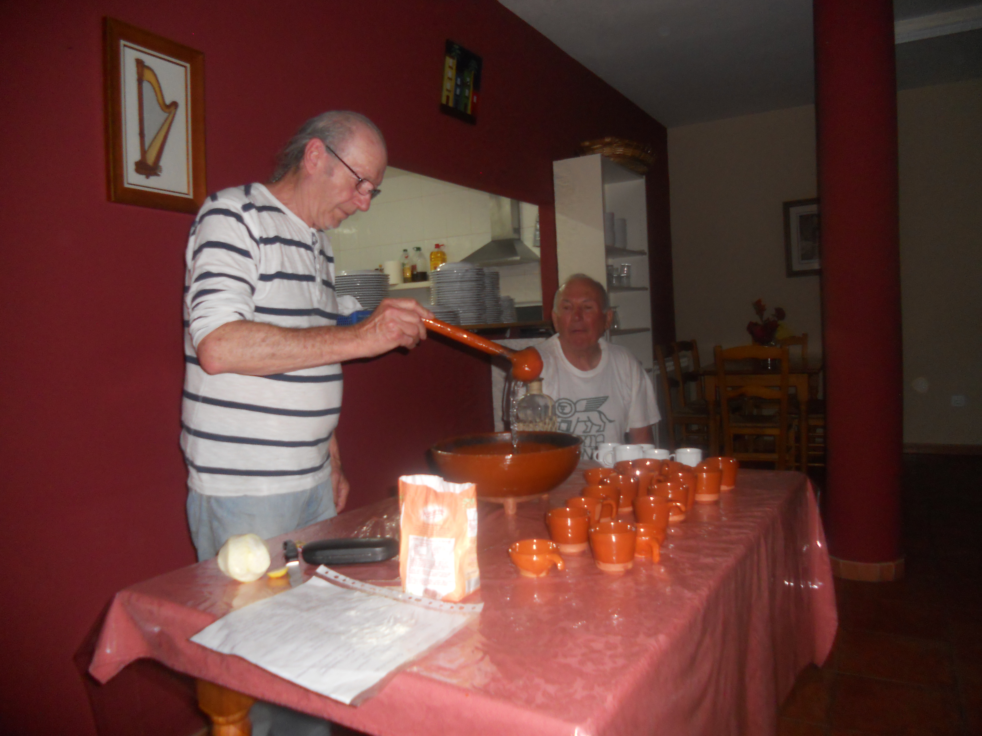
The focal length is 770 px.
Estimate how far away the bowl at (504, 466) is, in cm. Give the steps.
Opposite edges: (433, 459), (579, 459)
Real size ≈ 29.2 cm
Size in the image = 579 − 433 = 146 px
Distance = focal length × real size / size in the image = 770 × 29.2 / 146 = 154.0 cm
